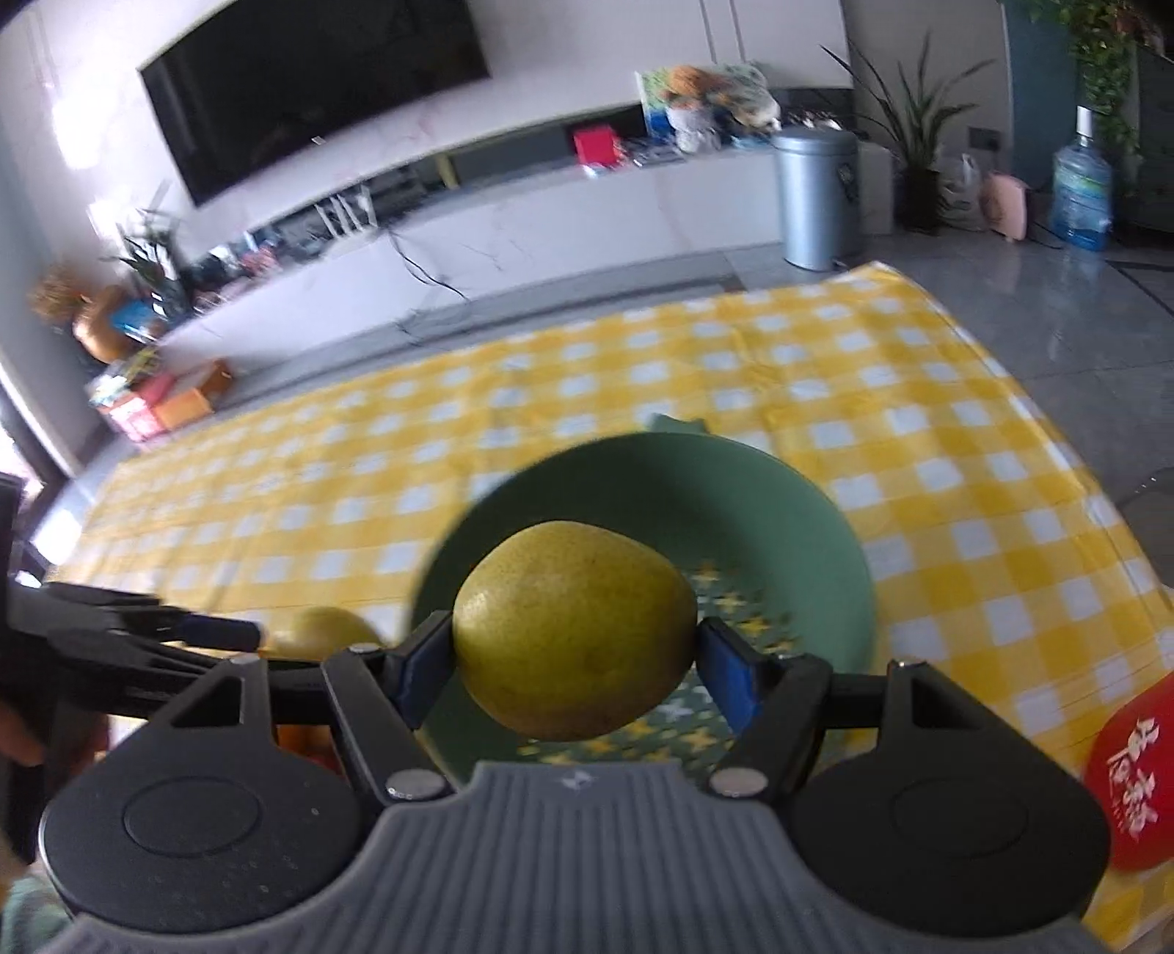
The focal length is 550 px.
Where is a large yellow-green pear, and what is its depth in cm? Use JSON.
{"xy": [574, 630], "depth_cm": 11.4}
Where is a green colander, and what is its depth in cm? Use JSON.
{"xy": [793, 530], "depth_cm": 24.4}
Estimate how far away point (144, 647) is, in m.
0.165
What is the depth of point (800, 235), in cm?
132.8
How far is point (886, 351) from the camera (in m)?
0.404
